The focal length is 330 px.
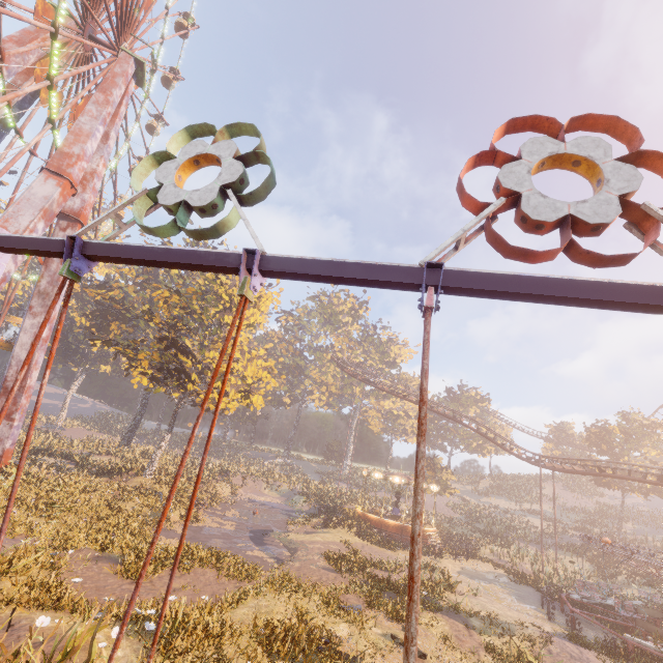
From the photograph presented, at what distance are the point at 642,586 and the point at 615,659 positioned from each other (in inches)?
980

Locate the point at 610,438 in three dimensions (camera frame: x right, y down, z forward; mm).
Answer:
(36819, 14140, 43719)

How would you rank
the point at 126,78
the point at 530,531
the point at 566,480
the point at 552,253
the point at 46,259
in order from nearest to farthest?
the point at 552,253 → the point at 46,259 → the point at 126,78 → the point at 530,531 → the point at 566,480

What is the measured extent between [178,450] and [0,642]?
5792cm

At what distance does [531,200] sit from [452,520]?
49.9 metres

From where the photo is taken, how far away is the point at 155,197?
2.61 m

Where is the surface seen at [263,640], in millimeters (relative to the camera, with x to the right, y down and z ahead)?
(-1783, 8126, 8711)

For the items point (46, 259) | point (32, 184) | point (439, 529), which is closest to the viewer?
point (32, 184)

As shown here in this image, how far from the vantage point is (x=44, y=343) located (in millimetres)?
20719

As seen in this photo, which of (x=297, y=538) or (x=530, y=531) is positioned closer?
(x=297, y=538)

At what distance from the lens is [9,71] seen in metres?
18.1

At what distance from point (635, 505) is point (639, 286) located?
7915 cm

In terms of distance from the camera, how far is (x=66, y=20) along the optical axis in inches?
810

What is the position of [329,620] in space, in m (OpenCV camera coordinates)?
(-0.05, 9.62, 11.05)

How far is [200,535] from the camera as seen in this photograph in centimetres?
1942

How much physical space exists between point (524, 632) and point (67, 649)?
16.6 meters

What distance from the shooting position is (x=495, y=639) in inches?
503

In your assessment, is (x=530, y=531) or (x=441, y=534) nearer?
(x=441, y=534)

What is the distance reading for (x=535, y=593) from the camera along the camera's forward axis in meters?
21.7

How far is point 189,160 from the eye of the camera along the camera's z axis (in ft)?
8.63

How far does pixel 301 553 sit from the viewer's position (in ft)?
61.8

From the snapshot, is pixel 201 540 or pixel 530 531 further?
pixel 530 531

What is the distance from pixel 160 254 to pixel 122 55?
2924 cm
